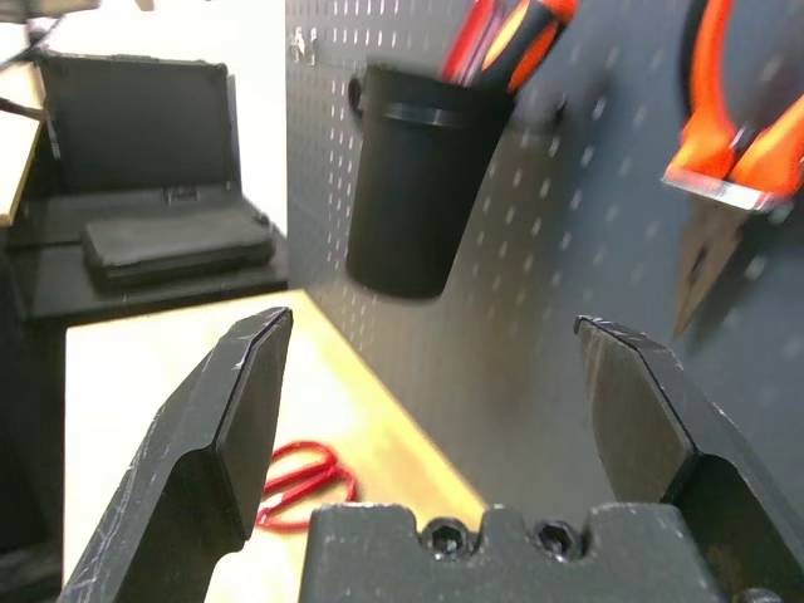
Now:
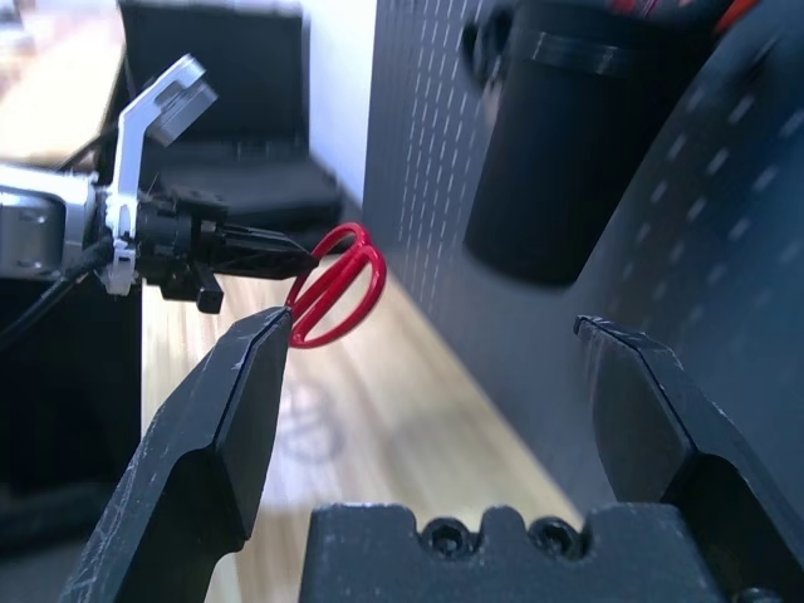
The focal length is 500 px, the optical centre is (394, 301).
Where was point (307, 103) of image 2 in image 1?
[237, 149]
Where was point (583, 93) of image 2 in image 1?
[419, 140]
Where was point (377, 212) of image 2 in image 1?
[300, 248]
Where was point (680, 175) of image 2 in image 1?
[523, 199]
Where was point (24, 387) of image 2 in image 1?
out of view
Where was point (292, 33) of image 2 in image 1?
[216, 83]
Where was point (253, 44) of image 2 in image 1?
[180, 95]
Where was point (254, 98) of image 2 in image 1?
[184, 146]
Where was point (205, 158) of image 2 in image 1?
[135, 206]
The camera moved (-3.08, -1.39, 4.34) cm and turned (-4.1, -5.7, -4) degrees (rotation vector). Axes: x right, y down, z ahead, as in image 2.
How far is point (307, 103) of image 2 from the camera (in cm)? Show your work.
Match in image 1: (237, 149)
Lens distortion: small
Without the rotation = (237, 149) rotated by (4.1, 5.7, 4) degrees = (299, 104)
Shift in x = 299 − 307 = -8 px, too small to triangulate
Depth by eye ≈ 141.1 cm
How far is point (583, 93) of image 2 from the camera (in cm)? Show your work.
Match in image 1: (419, 140)
Lens distortion: small
Without the rotation = (419, 140) rotated by (4.1, 5.7, 4) degrees = (484, 101)
Shift in x = 484 − 583 = -99 px
Pixels from centre = 484 − 394 = 90 px
Depth = (focal length × move right − pixels from centre × move ahead) / shift = (500 × (-3.08) − 90 × 4.34) / (-99) = (-1540 − 390.6) / (-99) = -1930.6 / (-99) = 19.5 cm
